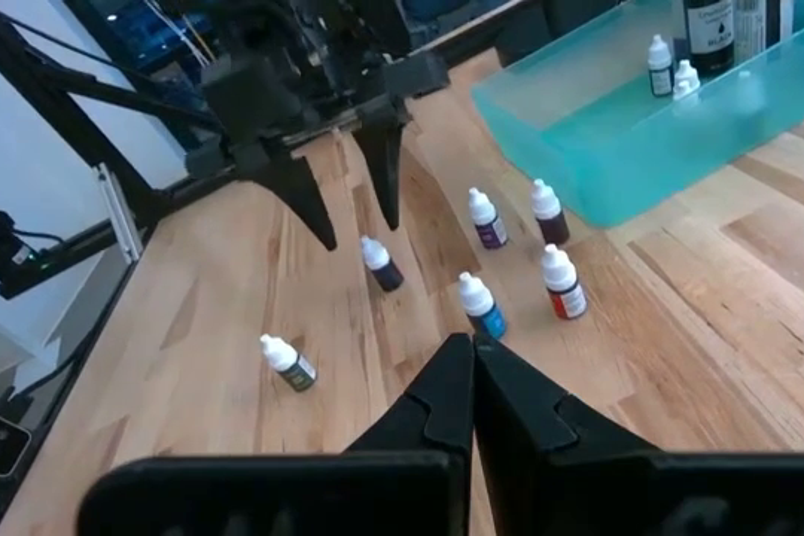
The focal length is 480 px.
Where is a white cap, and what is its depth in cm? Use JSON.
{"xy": [475, 295], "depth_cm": 27.3}
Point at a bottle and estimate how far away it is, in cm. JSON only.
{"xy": [288, 362], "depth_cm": 31.4}
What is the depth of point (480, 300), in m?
0.274
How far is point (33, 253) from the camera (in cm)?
72.8
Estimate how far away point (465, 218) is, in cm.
40.3
